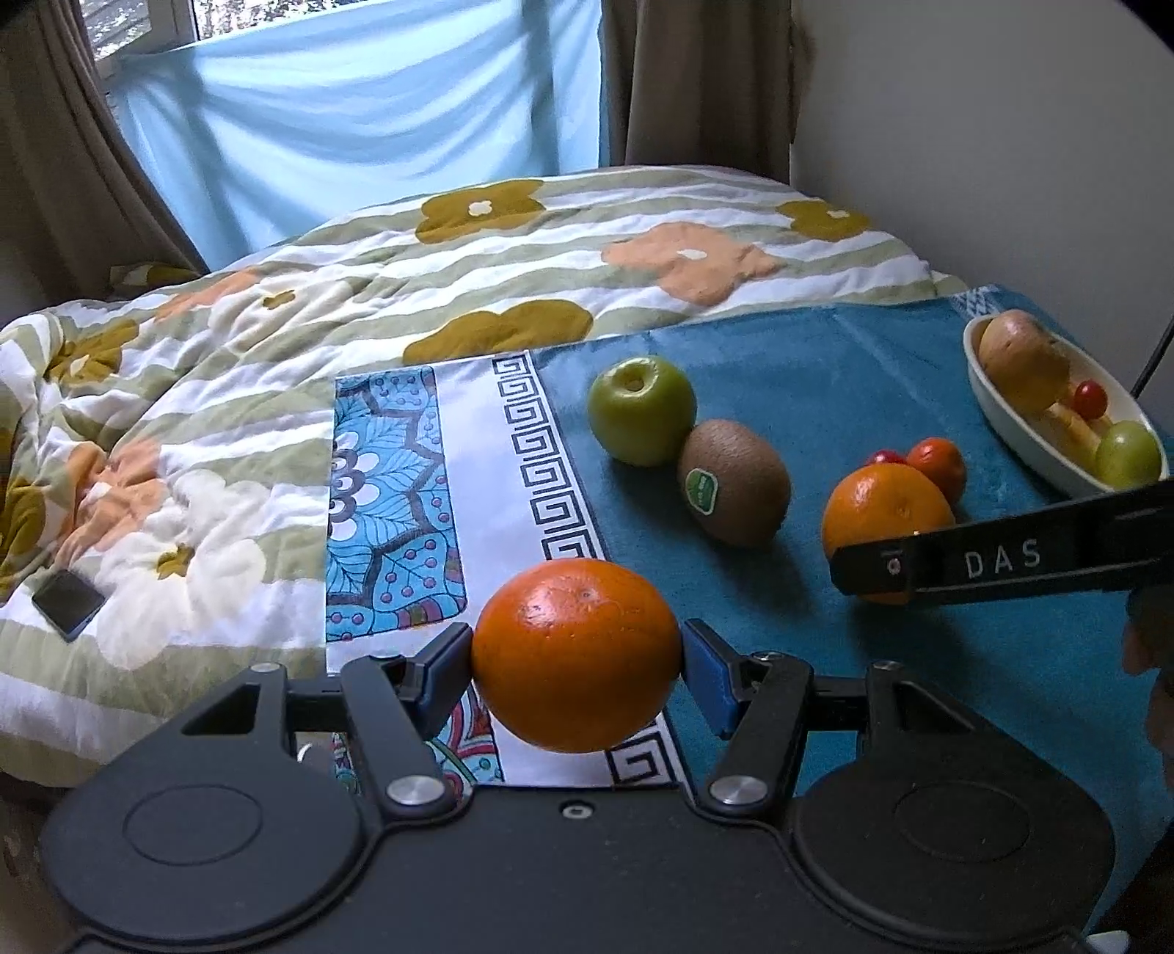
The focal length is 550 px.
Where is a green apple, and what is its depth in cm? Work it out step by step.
Position in the image: (642, 405)
Edge pixels: (641, 356), (641, 466)
Span in pixels = 466 − 356 = 110 px
Physical span ≈ 5.4 cm
Distance from the camera = focal length × physical span / span in pixels = 550 × 5.4 / 110 = 27.0 cm
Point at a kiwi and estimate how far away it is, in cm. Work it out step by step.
Position in the image: (731, 478)
Edge pixels: (680, 457), (786, 510)
Span in pixels = √((786 − 680)² + (510 − 457)²) = 119 px
Physical span ≈ 5.2 cm
Distance from the camera = focal length × physical span / span in pixels = 550 × 5.2 / 119 = 24.0 cm
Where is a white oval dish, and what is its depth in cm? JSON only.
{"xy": [1033, 448], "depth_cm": 24.1}
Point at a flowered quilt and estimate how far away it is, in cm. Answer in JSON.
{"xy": [165, 425], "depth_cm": 66.2}
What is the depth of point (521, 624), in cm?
13.1
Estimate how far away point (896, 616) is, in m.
0.214
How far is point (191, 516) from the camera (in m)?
0.541
